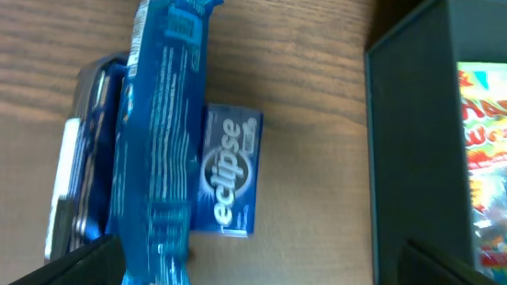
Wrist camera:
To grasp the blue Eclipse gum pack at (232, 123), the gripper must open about 3.5 cm.
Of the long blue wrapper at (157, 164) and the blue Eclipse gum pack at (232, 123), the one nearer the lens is the long blue wrapper.
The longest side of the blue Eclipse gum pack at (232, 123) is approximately 7.8 cm.
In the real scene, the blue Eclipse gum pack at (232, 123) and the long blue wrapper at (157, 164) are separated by 5.2 cm, point to point.
